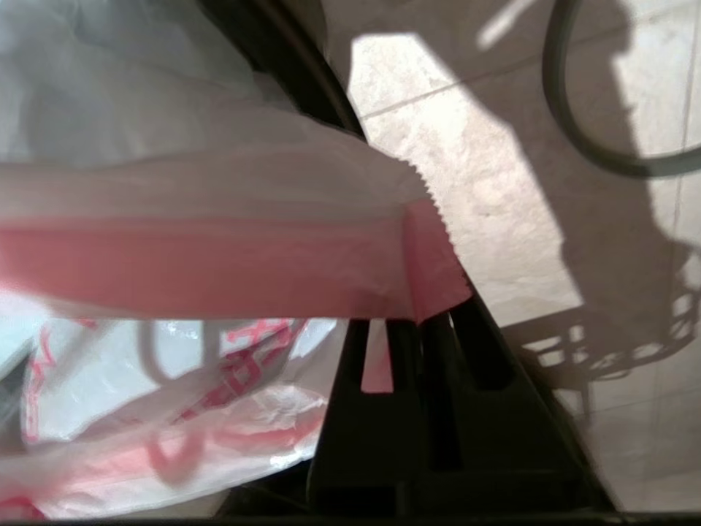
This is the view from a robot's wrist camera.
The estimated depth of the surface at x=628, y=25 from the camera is 359 mm.
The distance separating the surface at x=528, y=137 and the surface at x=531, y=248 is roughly 138 mm.
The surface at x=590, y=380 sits 683 mm from the camera.
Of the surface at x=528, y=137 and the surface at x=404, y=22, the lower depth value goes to the surface at x=404, y=22.
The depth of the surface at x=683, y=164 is 440 mm.
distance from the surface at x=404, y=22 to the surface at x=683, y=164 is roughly 310 mm
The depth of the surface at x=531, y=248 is 513 mm.
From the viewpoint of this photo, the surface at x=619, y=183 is 458 mm away.
